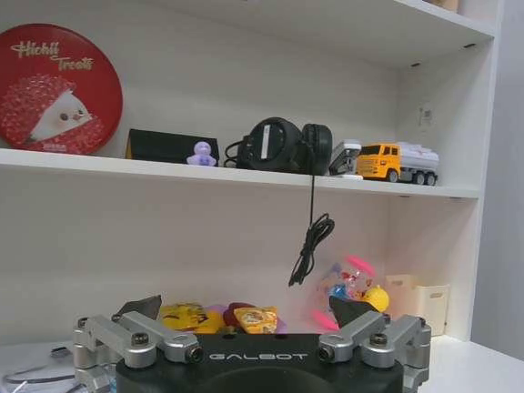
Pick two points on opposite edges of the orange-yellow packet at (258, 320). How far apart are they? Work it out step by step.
Actual span ~ 7.0 cm
Edges: (238, 320), (277, 320)
Span in the image = 277 - 238 = 39 px
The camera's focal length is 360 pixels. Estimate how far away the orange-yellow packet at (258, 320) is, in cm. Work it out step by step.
Depth = focal length * actual span / span in the image = 360 * 7.0 / 39 = 64.6 cm
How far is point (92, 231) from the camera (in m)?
0.68
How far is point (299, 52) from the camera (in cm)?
82.8
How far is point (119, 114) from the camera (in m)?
0.61
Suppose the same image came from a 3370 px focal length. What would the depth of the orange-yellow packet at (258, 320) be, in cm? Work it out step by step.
Depth = focal length * actual span / span in the image = 3370 * 7.0 / 39 = 604.9 cm
